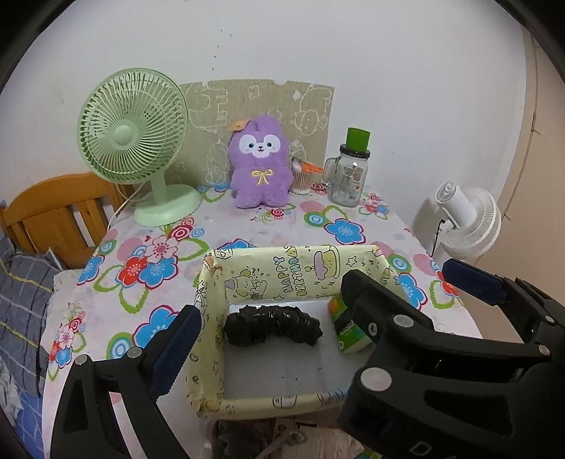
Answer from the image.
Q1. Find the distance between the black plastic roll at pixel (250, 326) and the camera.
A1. 21 centimetres

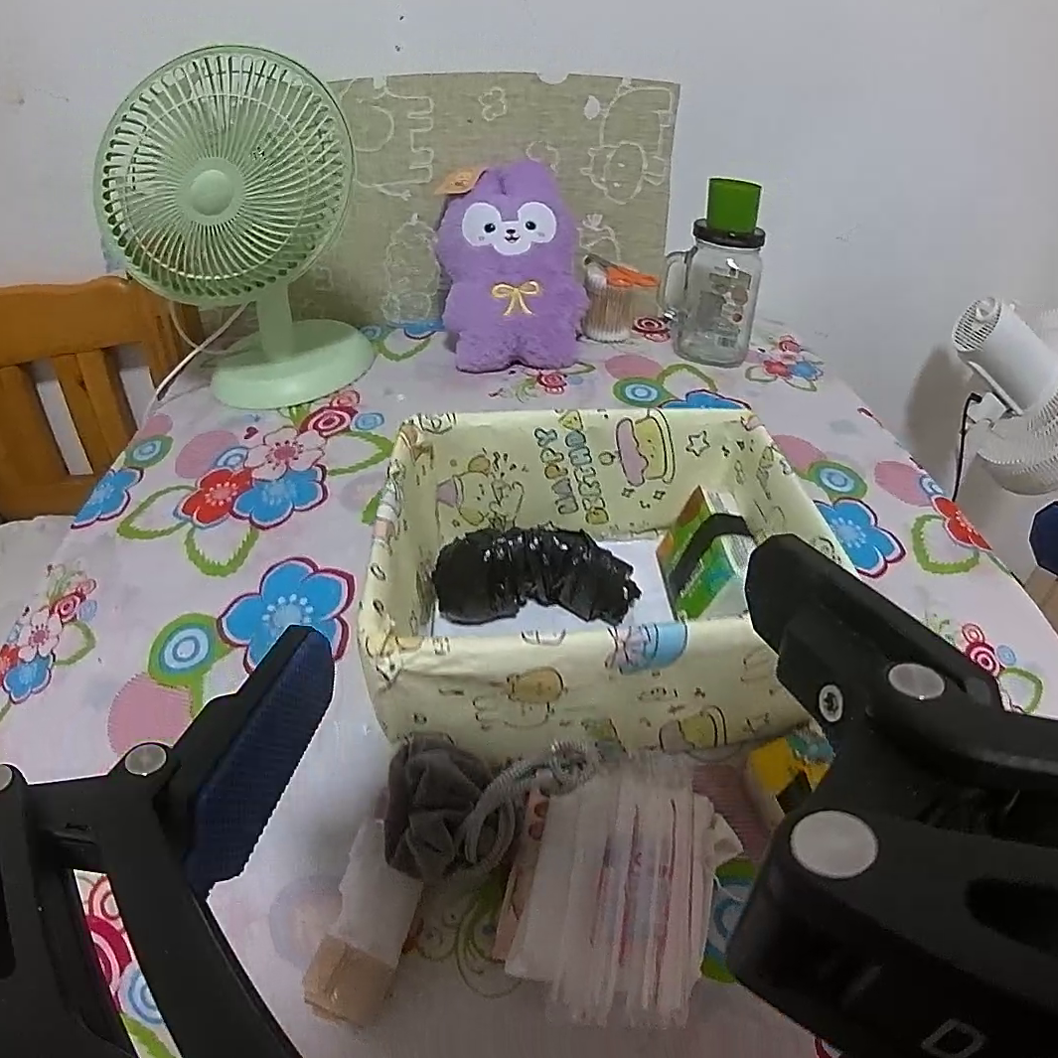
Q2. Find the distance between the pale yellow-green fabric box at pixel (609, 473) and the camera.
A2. 34 centimetres

